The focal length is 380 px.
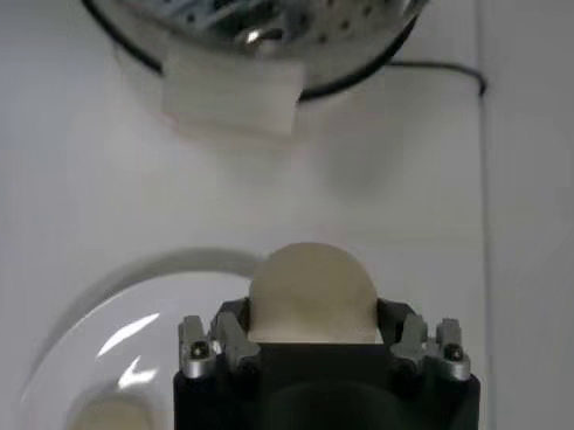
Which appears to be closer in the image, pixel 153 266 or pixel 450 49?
pixel 153 266

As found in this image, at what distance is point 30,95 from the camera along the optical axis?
41.5cm

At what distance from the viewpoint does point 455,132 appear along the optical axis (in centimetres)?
49.3

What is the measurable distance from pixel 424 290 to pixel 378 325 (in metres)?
0.268

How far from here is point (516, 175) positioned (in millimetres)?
424

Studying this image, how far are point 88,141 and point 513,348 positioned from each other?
509mm

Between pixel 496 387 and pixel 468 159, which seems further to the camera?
pixel 468 159

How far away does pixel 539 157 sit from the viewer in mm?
392

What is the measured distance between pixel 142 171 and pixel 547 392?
46.6 centimetres

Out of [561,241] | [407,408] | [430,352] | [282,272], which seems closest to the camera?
[407,408]

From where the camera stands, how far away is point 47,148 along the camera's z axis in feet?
1.341

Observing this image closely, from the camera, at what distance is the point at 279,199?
0.440 meters

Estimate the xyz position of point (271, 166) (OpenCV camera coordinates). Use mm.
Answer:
(-17, -56, 445)

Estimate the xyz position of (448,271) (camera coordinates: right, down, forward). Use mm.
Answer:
(196, 69, 459)

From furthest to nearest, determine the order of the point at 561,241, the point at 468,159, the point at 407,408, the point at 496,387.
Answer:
the point at 468,159, the point at 496,387, the point at 561,241, the point at 407,408

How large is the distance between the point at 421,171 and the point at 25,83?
0.463 meters

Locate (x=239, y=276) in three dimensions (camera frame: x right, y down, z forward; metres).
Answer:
(-0.052, 0.067, 0.417)

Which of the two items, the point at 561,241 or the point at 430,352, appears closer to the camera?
the point at 430,352

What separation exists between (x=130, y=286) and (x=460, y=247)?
38.4cm

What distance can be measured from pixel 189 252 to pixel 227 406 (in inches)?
11.82

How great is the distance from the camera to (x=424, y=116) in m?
0.490

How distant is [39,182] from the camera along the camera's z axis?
40.2cm

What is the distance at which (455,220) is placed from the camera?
0.473m
